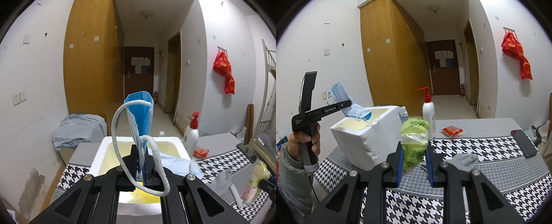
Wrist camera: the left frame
> Next: depth of the white foam box at (103, 146) minus depth of the folded blue face mask at (140, 112). (in cm) Round it.
13 centimeters
> Which sits further from the lens, point (125, 87) or point (112, 112)?
Point (125, 87)
> depth from camera for point (114, 53)
(in cm) Round it.
166 centimeters
> Determine whether point (135, 166) is located at a distance greater than 20 centimeters from the camera.
No
> which one is more distant point (177, 63) or point (121, 59)
Point (121, 59)
> Is it more than 600 centimeters from the camera to point (174, 79)?
No
> Based on this photo, what's the distance between the folded blue face mask at (140, 112) and point (114, 53)? (in cm) Round it.
205 centimeters
> Estimate the real-world distance between the white foam box at (103, 146) and point (177, 63). (in cm) Round it.
247 centimeters
